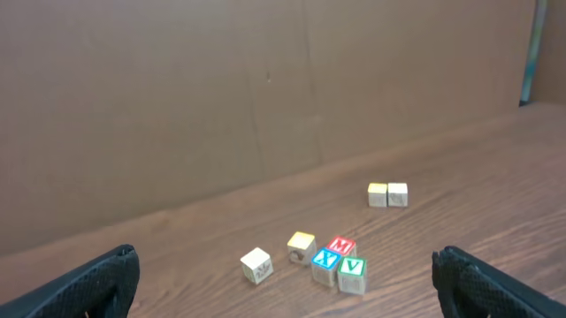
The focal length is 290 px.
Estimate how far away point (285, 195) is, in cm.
59.7
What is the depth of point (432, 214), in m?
0.462
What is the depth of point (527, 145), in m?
0.632
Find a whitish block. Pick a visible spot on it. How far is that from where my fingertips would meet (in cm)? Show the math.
Where the fingertips would meet: pixel (281, 261), depth: about 9.5 cm
Whitish block: pixel (256, 261), depth: about 38.1 cm
Ahead = object depth - fingertip depth = 38.1 - 9.5 = 28.6 cm
Right of the fingertips: about -3.6 cm
Down from the fingertips: about 10.1 cm
Distance = sqrt(ahead^2 + right^2 + down^2) = sqrt(28.6^2 + (-3.6)^2 + 10.1^2) = 30.5 cm
